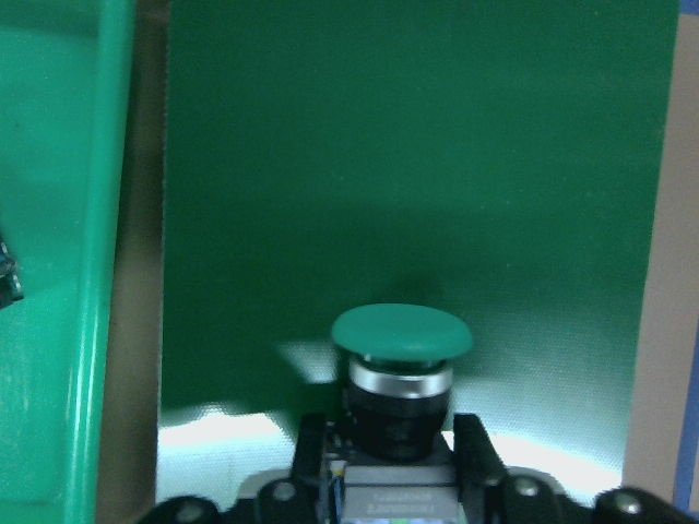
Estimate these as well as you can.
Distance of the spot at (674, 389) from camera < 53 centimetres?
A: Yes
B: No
A
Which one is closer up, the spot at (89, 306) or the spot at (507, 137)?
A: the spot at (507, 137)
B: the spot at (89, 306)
A
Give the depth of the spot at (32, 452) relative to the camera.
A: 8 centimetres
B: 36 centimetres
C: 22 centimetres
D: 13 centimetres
C
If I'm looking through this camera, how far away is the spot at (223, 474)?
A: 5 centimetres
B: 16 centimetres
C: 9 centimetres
B
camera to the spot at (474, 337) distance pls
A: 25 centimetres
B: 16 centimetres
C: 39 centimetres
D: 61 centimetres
B
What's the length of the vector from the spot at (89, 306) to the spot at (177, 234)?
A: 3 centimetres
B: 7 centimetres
B
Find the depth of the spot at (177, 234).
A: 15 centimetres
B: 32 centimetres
A
